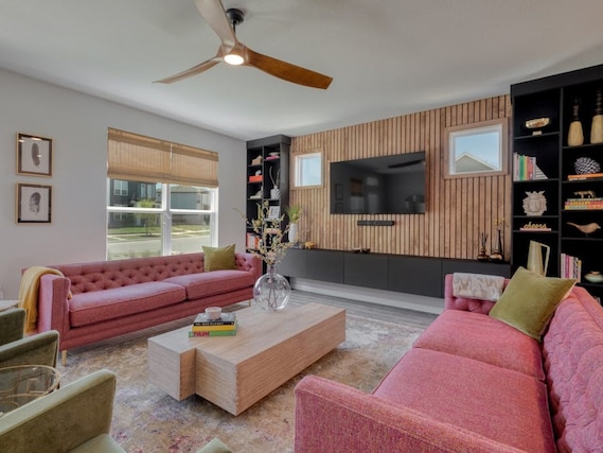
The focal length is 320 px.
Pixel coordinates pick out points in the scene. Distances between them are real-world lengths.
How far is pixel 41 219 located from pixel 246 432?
10.6 feet

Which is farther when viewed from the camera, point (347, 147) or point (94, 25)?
point (347, 147)

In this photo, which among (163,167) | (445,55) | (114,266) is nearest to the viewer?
(445,55)

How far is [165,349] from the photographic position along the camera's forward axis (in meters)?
1.97

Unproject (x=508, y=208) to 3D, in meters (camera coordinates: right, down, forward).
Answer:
(2.45, -0.21, 3.90)

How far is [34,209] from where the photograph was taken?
3.33 meters

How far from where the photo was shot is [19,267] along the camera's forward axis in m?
3.25

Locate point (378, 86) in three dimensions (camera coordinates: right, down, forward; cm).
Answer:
(84, -154, 354)

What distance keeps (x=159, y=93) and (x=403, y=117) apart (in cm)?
323

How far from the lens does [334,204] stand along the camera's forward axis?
16.8 ft

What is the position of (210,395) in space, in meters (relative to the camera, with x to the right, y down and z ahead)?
(-0.55, 1.01, 1.91)

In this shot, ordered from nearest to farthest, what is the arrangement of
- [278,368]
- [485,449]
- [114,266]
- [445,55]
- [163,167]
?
1. [485,449]
2. [278,368]
3. [445,55]
4. [114,266]
5. [163,167]

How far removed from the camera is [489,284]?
2.61 metres

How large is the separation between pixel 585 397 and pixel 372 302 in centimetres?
377

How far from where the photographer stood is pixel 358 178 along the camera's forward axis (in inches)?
190

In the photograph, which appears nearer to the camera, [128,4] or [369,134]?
[128,4]

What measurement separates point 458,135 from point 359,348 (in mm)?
3009

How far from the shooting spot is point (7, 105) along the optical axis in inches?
124

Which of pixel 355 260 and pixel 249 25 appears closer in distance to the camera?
pixel 249 25

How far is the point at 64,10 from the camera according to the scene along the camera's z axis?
2185 millimetres

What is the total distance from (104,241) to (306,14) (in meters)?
3.48

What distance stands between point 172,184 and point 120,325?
2.38 meters

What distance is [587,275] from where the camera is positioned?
10.8 feet
